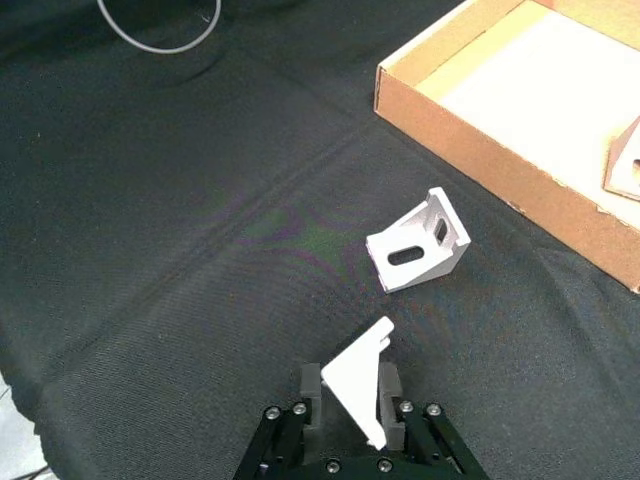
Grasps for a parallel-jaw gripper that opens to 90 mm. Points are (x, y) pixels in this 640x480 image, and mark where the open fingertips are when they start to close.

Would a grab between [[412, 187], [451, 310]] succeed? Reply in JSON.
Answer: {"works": true}

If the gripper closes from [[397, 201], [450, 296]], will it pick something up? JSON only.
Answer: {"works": true}

